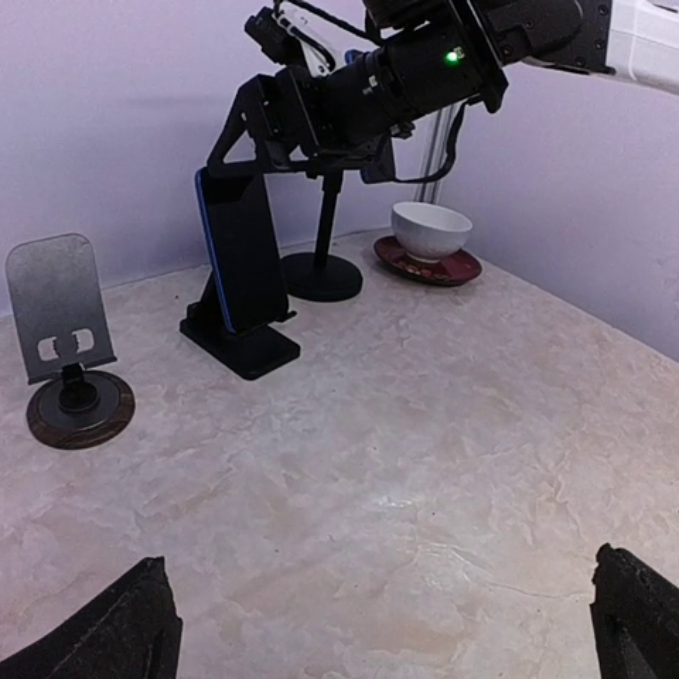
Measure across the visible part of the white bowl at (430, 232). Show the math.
Real size ≈ 10.5 cm
Edge pixels: (392, 223), (465, 242)
Apparent size = √((465 - 392)² + (242 - 223)²) = 75 px
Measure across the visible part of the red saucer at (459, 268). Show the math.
Real size ≈ 14.9 cm
Edge pixels: (376, 253), (480, 274)
Apparent size = √((480 - 376)² + (274 - 253)²) = 106 px
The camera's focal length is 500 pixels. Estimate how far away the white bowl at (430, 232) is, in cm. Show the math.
Distance = focal length · real size / apparent size = 500 · 10.5 / 75 = 70.0 cm
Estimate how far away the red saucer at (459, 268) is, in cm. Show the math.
Distance = focal length · real size / apparent size = 500 · 14.9 / 106 = 70.3 cm
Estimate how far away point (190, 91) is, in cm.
50.7
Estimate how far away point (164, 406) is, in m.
0.382
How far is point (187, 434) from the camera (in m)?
0.361
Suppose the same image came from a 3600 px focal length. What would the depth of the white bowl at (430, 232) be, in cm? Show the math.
Distance = focal length · real size / apparent size = 3600 · 10.5 / 75 = 504.0 cm
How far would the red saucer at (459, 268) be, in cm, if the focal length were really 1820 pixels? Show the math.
Distance = focal length · real size / apparent size = 1820 · 14.9 / 106 = 255.8 cm
